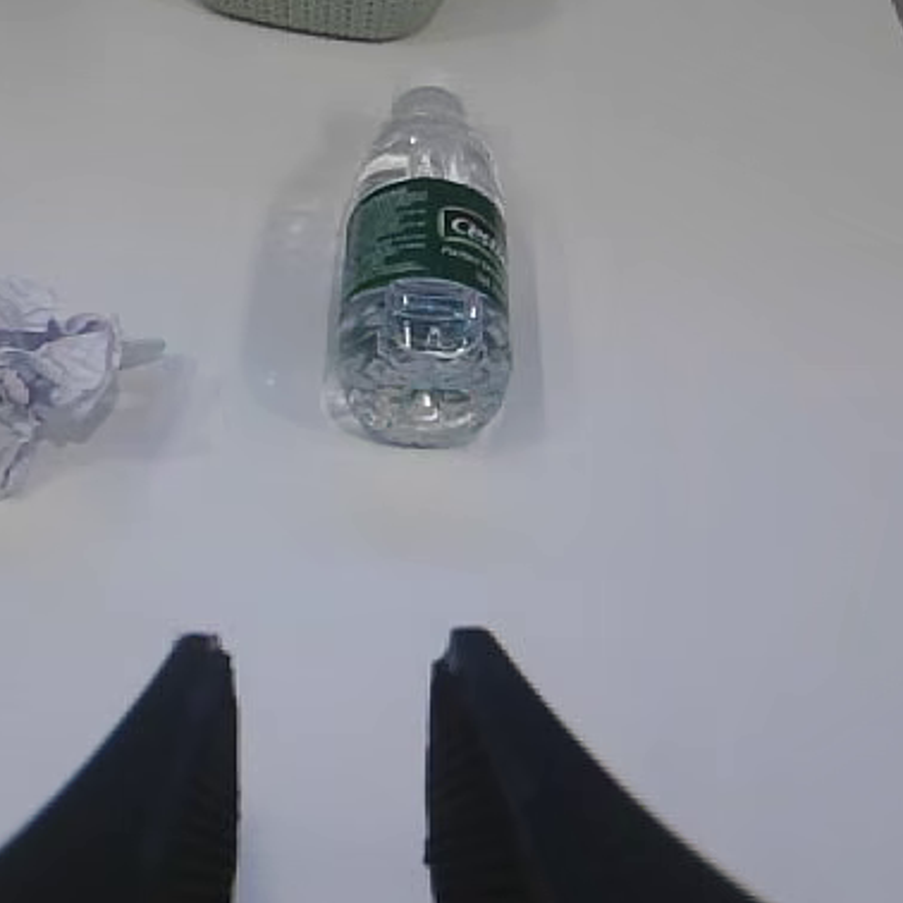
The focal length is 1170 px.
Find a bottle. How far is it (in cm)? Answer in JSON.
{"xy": [421, 335], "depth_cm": 38.7}
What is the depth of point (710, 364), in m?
0.46
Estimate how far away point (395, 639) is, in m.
0.37
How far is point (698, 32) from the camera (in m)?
0.60
